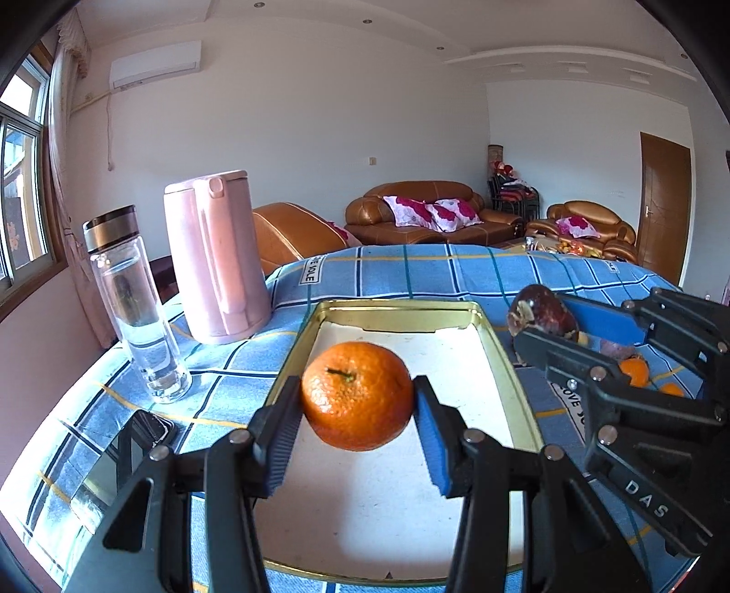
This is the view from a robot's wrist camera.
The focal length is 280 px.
Query: A gripper starting at the camera moves straight at a fixed speed. Which of the orange mandarin at (357, 395) or the pink kettle takes less time to reach?
Options: the pink kettle | the orange mandarin
Result: the orange mandarin
Query: Suppose the image is mirrored across its horizontal midline. Is the pink kettle then right or left of centre?
Options: right | left
Result: left
Query: From the camera's view, which of right or left makes the statement 'the orange mandarin at (357, 395) lies to the ___ of the pink kettle' untrue?
Options: right | left
Result: left
Query: If a sonar at the camera pinged, whose echo would come back first, the pink kettle or the orange mandarin at (357, 395)?
Options: the orange mandarin | the pink kettle
Result: the orange mandarin
